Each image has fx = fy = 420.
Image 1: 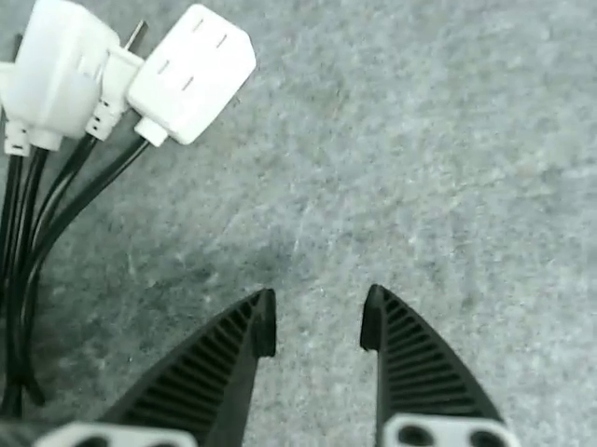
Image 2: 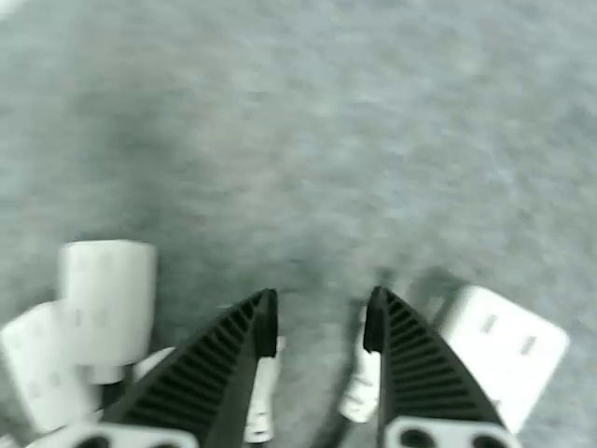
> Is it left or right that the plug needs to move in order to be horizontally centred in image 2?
left
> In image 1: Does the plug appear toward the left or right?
left
